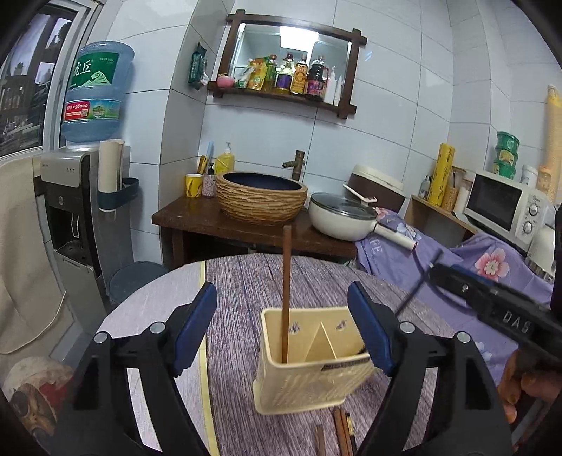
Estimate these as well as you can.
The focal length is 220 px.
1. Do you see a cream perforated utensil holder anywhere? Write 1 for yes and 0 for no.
1
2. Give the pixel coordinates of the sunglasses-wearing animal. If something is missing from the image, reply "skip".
skip
